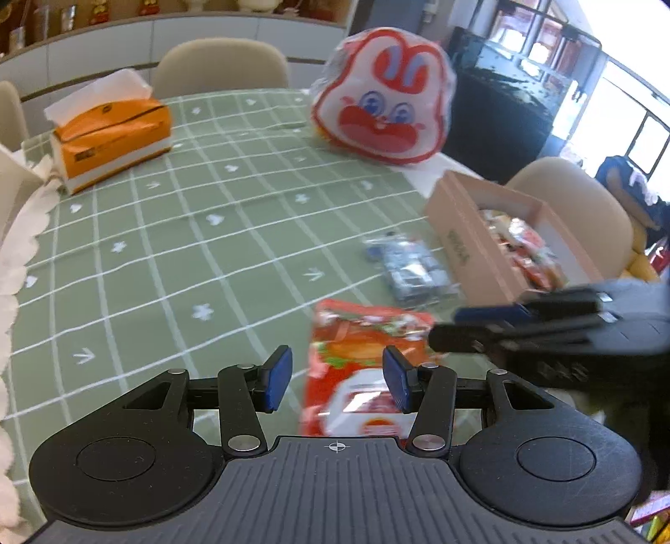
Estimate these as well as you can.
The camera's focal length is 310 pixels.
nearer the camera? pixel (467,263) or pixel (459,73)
pixel (467,263)
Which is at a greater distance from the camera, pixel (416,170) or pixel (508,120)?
pixel (508,120)
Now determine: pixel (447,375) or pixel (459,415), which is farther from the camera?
pixel (459,415)
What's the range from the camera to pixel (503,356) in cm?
11.6
